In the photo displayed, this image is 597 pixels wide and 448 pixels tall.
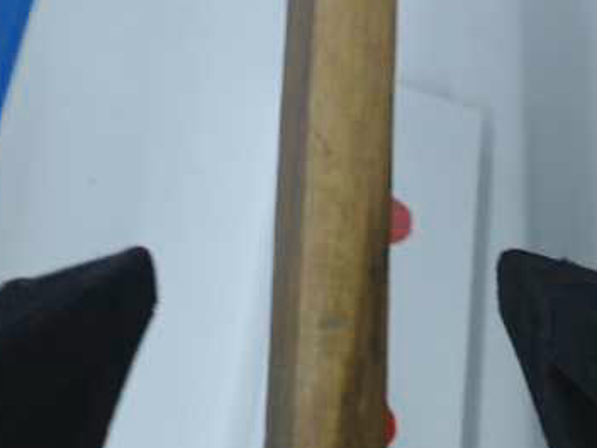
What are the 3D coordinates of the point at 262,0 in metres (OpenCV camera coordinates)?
(-0.012, -0.073, 0.364)

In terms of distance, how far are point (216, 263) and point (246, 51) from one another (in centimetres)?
7.5

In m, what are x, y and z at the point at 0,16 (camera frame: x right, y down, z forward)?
(-0.089, -0.062, 0.335)

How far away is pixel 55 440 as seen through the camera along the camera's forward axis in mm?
134

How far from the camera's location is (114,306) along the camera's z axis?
0.139 metres

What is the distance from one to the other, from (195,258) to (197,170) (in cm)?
2.9

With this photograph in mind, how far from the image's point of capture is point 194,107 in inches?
13.38

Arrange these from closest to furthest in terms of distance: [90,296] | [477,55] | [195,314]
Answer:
1. [90,296]
2. [195,314]
3. [477,55]

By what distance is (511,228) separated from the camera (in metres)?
0.352

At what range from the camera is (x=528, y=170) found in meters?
0.364

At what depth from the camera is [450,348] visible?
1.022 feet

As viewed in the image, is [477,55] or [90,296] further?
[477,55]

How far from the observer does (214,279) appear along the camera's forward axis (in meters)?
0.318

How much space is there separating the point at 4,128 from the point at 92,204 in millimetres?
34

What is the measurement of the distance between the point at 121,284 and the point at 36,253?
0.172 metres

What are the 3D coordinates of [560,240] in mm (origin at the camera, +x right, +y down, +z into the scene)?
(85, 5, 356)

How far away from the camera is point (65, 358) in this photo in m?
0.123

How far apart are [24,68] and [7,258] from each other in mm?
61

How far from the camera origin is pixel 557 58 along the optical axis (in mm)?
388

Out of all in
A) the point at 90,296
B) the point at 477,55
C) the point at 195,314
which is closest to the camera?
the point at 90,296

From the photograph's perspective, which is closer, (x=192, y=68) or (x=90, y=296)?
(x=90, y=296)

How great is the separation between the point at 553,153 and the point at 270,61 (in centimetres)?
10.1
